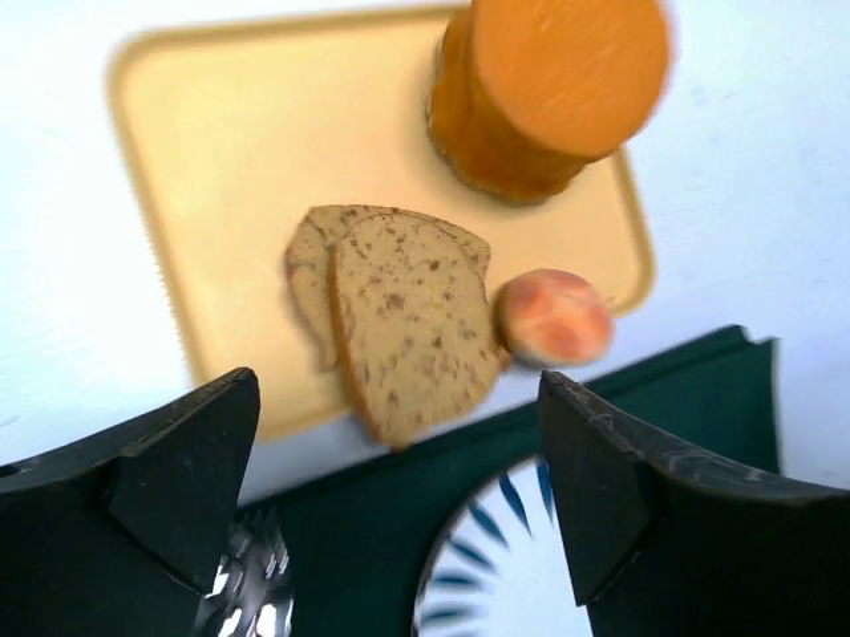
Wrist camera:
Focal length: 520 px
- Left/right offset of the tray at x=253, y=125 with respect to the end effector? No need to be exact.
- left 8 centimetres
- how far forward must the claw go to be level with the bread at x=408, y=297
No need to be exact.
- 9 centimetres
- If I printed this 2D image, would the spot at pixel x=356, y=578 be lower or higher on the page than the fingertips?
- lower
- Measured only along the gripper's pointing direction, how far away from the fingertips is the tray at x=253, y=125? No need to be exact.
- 18 centimetres
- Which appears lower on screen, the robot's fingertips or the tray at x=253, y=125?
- the robot's fingertips
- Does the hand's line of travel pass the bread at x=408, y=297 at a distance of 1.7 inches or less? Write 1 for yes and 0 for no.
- 0
